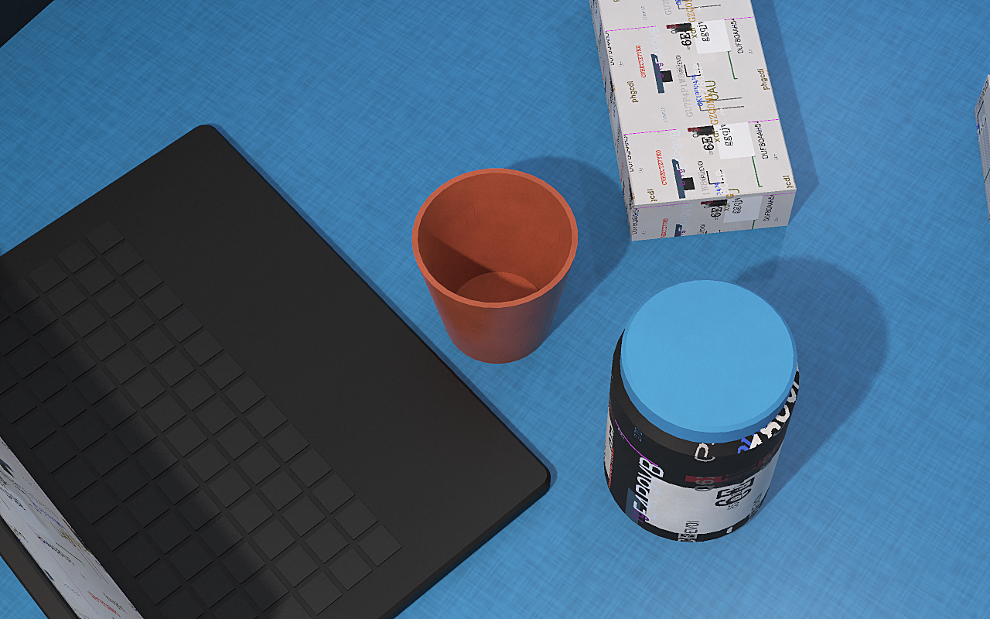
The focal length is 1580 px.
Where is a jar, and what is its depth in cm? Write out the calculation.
Position in the image: (698, 408)
Edge pixels: (610, 382), (783, 437)
Apparent span = sqrt((783 - 610)^2 + (437 - 382)^2) = 182 px
Actual span ≈ 8.3 cm
Depth = focal length * actual span / apparent span = 1580 * 8.3 / 182 = 72.1 cm
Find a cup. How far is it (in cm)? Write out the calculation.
Position in the image: (495, 260)
Edge pixels: (466, 174), (541, 344)
Apparent span = sqrt((541 - 466)^2 + (344 - 174)^2) = 186 px
Actual span ≈ 10.1 cm
Depth = focal length * actual span / apparent span = 1580 * 10.1 / 186 = 85.8 cm
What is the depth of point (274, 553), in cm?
79.5
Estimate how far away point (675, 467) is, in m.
0.730
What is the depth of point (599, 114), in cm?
94.6
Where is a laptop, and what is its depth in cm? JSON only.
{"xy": [229, 414], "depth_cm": 83.5}
